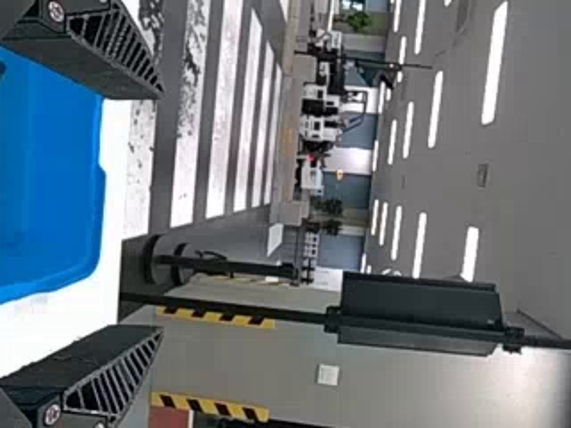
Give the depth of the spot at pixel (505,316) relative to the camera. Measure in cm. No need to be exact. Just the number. 295
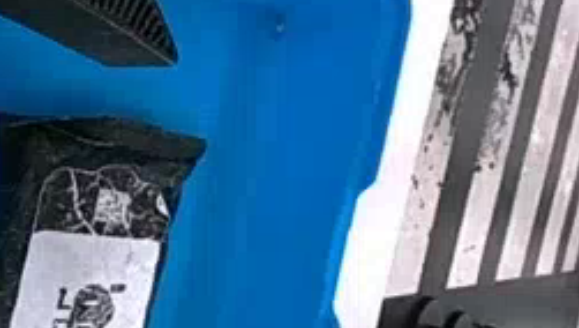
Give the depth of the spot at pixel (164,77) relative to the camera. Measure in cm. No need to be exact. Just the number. 28
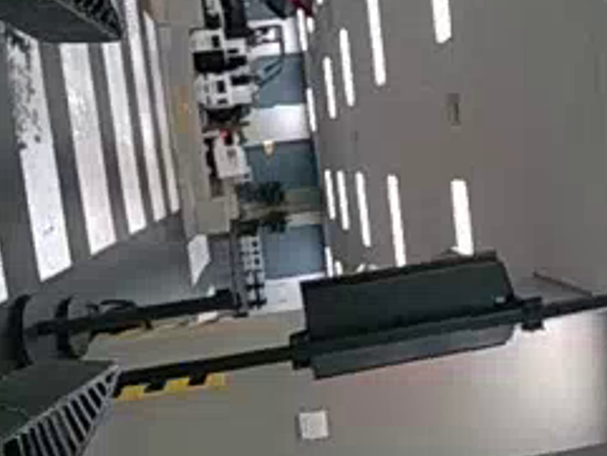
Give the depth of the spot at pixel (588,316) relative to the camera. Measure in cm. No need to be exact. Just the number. 260
